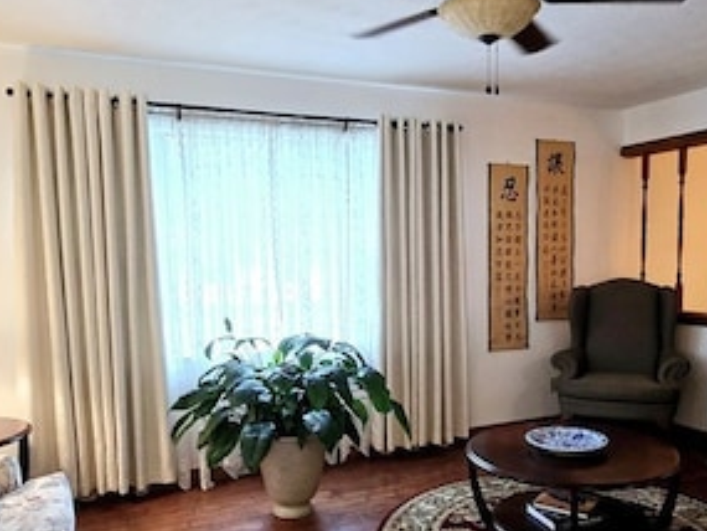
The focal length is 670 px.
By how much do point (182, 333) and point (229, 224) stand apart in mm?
693

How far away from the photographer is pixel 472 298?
4.69m

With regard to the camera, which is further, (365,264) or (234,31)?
(365,264)

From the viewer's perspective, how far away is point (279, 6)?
3.00 metres

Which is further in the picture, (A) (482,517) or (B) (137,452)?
(B) (137,452)

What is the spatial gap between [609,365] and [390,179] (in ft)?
6.49

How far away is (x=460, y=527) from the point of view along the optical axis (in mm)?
3092

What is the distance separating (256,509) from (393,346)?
1391 mm

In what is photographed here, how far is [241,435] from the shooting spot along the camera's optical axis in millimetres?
3239

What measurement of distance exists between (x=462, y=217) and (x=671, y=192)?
1.73 m

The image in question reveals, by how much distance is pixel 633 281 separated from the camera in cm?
459

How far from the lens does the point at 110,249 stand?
12.1 ft

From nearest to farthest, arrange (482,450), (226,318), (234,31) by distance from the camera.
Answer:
(482,450), (234,31), (226,318)

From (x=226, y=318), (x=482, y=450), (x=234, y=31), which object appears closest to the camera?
(x=482, y=450)

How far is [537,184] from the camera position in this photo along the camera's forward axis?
193 inches

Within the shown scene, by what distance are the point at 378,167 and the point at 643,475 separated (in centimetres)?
255

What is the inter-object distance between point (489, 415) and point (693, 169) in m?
2.41

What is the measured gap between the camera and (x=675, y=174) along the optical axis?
194 inches

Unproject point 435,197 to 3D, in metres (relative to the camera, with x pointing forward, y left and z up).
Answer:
(4.46, -0.56, 0.43)

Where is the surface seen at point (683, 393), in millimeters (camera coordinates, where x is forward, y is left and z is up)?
(4495, -2329, -909)

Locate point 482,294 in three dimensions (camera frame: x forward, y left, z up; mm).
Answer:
(4724, -937, -222)

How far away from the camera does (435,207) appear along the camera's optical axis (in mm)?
4461
